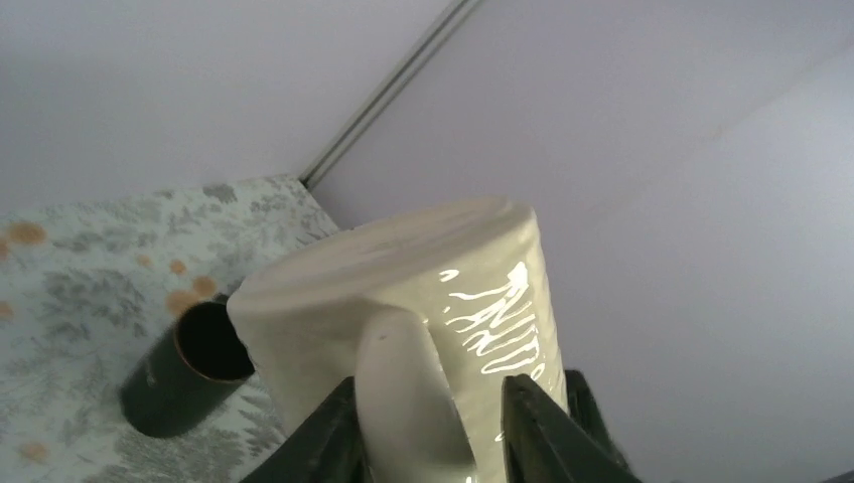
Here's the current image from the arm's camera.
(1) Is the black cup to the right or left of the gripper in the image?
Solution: Left.
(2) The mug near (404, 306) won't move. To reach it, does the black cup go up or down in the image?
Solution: Up.
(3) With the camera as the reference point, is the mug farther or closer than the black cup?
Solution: Closer.
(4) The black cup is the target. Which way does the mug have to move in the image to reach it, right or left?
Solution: Left.
